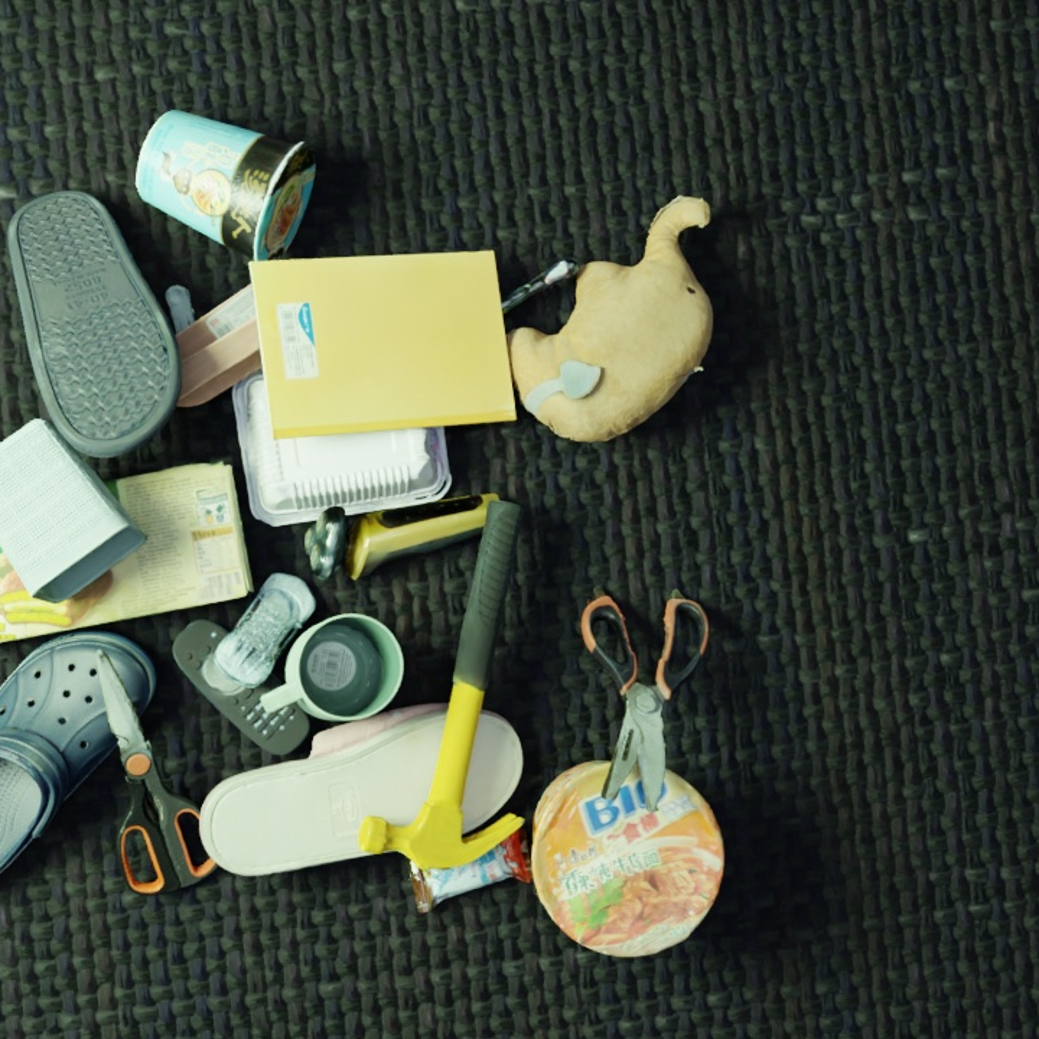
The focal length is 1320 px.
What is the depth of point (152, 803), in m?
1.058
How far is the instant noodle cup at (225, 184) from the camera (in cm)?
108.4
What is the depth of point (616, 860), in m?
1.018
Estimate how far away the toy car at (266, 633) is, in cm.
109.5
